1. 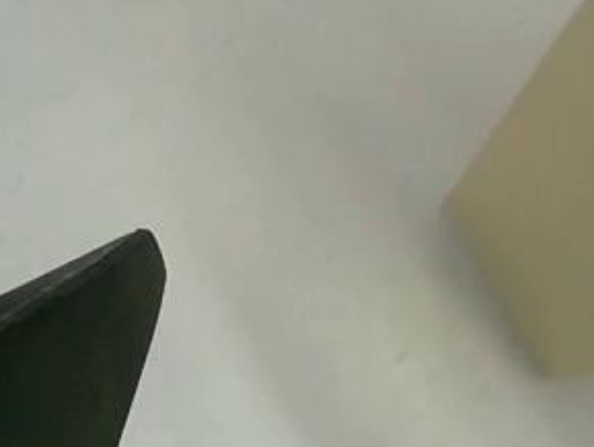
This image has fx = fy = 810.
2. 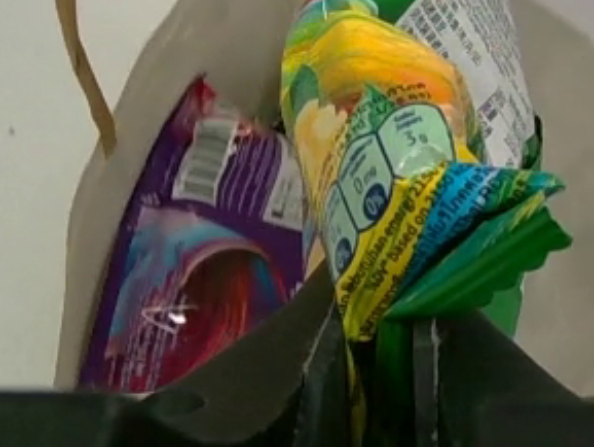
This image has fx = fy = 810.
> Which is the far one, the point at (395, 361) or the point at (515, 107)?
the point at (515, 107)
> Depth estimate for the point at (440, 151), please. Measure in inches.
around 4.0 in
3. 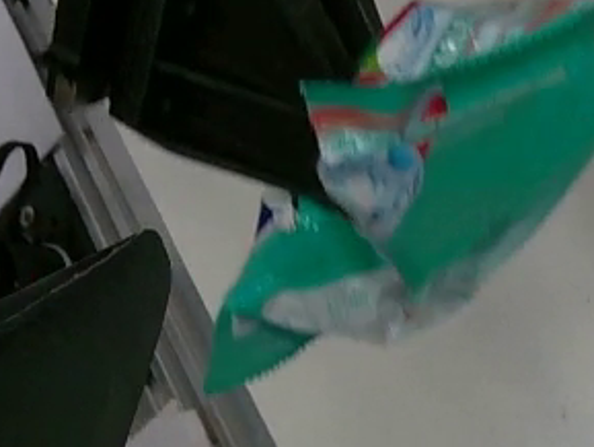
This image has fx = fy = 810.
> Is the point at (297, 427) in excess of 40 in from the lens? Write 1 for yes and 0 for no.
0
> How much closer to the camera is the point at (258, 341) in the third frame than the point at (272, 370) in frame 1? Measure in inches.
8.1 in
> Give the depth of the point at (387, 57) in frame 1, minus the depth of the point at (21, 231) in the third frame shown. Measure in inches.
-6.7 in
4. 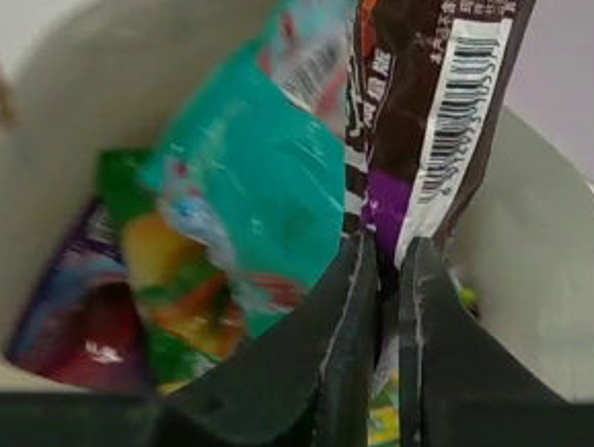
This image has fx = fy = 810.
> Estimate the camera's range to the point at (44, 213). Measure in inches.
around 13.1 in
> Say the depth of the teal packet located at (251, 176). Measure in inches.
around 9.8 in
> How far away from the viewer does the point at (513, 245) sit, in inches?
around 13.6 in
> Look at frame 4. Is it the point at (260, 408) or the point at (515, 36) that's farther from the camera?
the point at (515, 36)
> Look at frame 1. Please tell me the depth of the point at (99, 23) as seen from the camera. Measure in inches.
around 19.4 in
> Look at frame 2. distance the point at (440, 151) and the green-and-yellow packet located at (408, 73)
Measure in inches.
around 0.6 in
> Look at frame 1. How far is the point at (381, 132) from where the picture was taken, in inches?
around 18.4 in
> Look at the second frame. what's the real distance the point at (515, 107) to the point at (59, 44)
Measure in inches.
around 19.3 in
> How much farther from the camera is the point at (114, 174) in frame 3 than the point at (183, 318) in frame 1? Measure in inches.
6.7 in
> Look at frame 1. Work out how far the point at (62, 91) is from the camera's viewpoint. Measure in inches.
around 19.0 in
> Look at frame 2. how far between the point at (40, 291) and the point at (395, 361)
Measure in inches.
around 17.3 in
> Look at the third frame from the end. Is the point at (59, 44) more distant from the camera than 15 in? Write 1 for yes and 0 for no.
1
